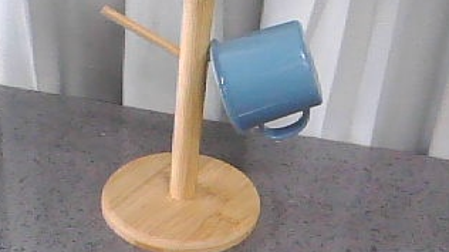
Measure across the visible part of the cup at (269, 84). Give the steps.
Real size ≈ 6.8 cm
Opposite edges: (221, 97), (315, 72)
Size in pixels = √((315 - 221)² + (97 - 72)²) = 97 px
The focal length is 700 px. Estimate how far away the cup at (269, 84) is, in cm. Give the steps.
Distance = focal length · real size / size in pixels = 700 · 6.8 / 97 = 49.1 cm
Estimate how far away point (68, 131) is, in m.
0.668
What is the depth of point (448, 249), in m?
0.578
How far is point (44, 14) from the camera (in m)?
0.692
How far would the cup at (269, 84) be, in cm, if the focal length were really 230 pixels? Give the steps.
Distance = focal length · real size / size in pixels = 230 · 6.8 / 97 = 16.1 cm
